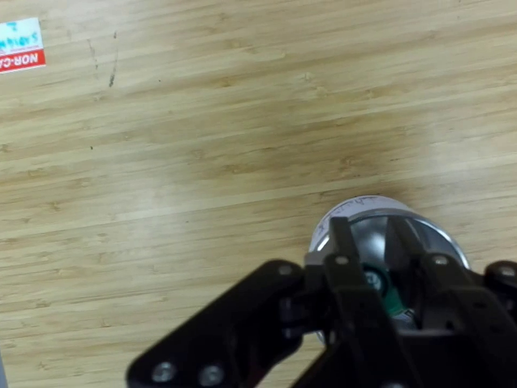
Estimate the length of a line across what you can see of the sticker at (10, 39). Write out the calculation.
True span ≈ 3.6 cm
Edges: (8, 22), (16, 70)
Span in pixels = √((16 − 8)² + (70 − 22)²) = 49 px
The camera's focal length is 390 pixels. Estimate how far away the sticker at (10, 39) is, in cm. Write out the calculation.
Distance from the camera = focal length × true span / span in pixels = 390 × 3.6 / 49 = 28.7 cm
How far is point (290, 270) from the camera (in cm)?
12.0
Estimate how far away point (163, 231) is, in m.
0.301
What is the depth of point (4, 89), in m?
0.302
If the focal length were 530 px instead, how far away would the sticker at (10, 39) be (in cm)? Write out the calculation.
Distance from the camera = focal length × true span / span in pixels = 530 × 3.6 / 49 = 38.9 cm
